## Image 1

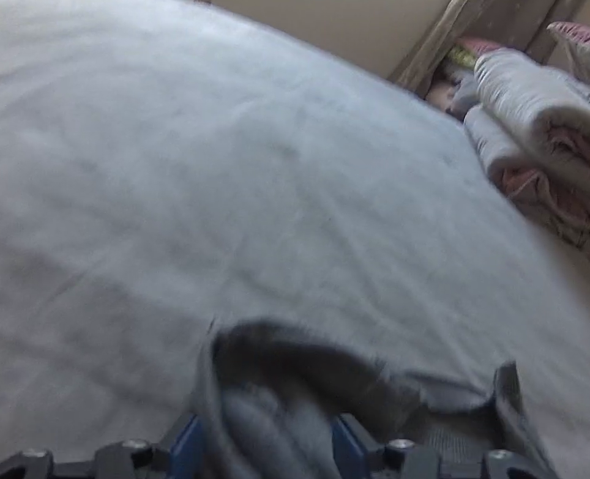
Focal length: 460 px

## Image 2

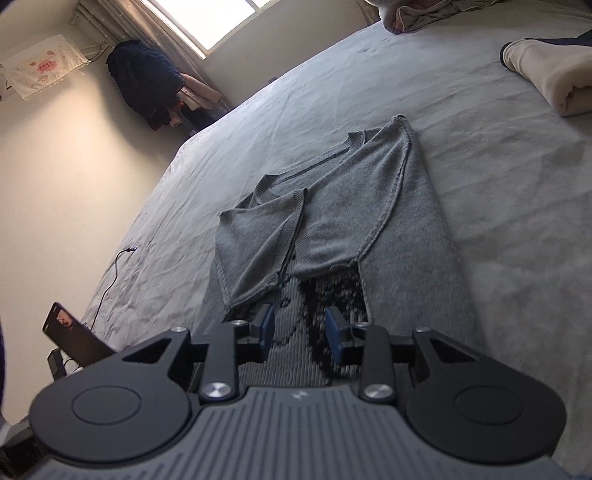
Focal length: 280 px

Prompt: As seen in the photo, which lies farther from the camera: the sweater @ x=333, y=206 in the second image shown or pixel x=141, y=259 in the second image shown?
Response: pixel x=141, y=259 in the second image shown

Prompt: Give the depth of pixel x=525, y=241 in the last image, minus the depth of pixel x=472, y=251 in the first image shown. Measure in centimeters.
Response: -36.8

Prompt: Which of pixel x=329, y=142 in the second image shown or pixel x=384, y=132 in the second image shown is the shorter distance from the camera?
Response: pixel x=384, y=132 in the second image shown

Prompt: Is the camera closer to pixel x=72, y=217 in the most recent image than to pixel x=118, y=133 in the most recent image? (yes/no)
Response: Yes.

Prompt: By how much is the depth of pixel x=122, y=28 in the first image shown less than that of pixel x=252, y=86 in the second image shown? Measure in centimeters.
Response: 147.0

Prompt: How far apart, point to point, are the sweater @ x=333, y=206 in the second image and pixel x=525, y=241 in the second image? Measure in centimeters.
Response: 20.1

